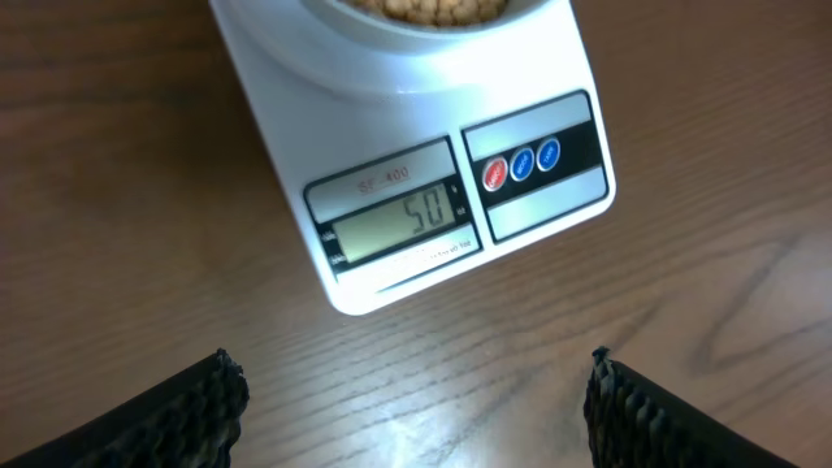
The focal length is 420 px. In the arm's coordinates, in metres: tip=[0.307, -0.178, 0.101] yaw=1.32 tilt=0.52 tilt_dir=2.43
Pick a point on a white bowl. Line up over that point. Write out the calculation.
White bowl: pixel (382, 33)
Spot straight below the gripper: (364, 312)
Offset right in the image ≈ -0.003 m
Offset up in the image ≈ 0.094 m
Image right, in the arm's axes = (cos(yaw), sin(yaw)) = (cos(1.32), sin(1.32)) = (0.248, 0.969)
Image up, in the arm's axes = (-sin(yaw), cos(yaw)) = (-0.969, 0.248)
Move = offset right · image right + offset up · image up = -0.003 · (0.248, 0.969) + 0.094 · (-0.969, 0.248) = (-0.092, 0.020) m
New position = tip + move = (0.307, -0.178) + (-0.092, 0.020) = (0.215, -0.158) m
Distance to move = √((-0.092)² + 0.020²) = 0.094 m
Lined up already (within 0.02 m)? 0.094 ≥ 0.02, so no
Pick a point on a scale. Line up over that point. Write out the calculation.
Scale: pixel (437, 147)
Spot straight below the gripper: (364, 312)
Offset right in the image ≈ 0.030 m
Offset up in the image ≈ 0.072 m
Image right, in the arm's axes = (cos(yaw), sin(yaw)) = (cos(1.32), sin(1.32)) = (0.248, 0.969)
Image up, in the arm's axes = (-sin(yaw), cos(yaw)) = (-0.969, 0.248)
Move = offset right · image right + offset up · image up = 0.030 · (0.248, 0.969) + 0.072 · (-0.969, 0.248) = (-0.062, 0.047) m
New position = tip + move = (0.307, -0.178) + (-0.062, 0.047) = (0.245, -0.131) m
Distance to move = √((-0.062)² + 0.047²) = 0.078 m
Lined up already (within 0.02 m)? 0.078 ≥ 0.02, so no
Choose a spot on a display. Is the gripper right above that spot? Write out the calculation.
Display: pixel (417, 213)
Spot straight below the gripper: (364, 312)
Offset right in the image ≈ 0.023 m
Offset up in the image ≈ 0.043 m
Image right, in the arm's axes = (cos(yaw), sin(yaw)) = (cos(1.32), sin(1.32)) = (0.248, 0.969)
Image up, in the arm's axes = (-sin(yaw), cos(yaw)) = (-0.969, 0.248)
Move = offset right · image right + offset up · image up = 0.023 · (0.248, 0.969) + 0.043 · (-0.969, 0.248) = (-0.036, 0.033) m
New position = tip + move = (0.307, -0.178) + (-0.036, 0.033) = (0.271, -0.145) m
Distance to move = √((-0.036)² + 0.033²) = 0.049 m
Lined up (within 0.02 m)? 0.049 ≥ 0.02, so no
